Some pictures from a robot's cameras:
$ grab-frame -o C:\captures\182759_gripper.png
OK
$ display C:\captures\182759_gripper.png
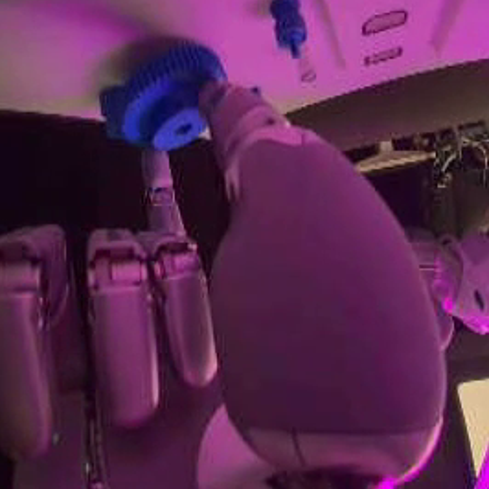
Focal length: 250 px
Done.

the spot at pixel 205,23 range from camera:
8.9 centimetres
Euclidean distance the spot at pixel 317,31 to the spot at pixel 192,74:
6.8 centimetres
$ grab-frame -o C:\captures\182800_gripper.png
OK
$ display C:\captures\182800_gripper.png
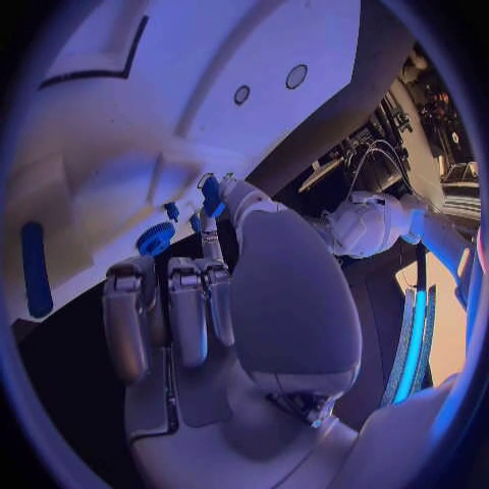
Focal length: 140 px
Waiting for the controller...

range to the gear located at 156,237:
16.5 centimetres
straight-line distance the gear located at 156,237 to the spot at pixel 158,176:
9.2 centimetres
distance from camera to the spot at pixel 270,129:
13.3 centimetres
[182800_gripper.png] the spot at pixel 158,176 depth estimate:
9.4 centimetres
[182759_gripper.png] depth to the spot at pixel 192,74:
10.7 centimetres
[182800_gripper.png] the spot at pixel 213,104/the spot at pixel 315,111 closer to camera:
the spot at pixel 213,104
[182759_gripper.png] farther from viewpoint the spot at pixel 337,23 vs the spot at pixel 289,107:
the spot at pixel 289,107
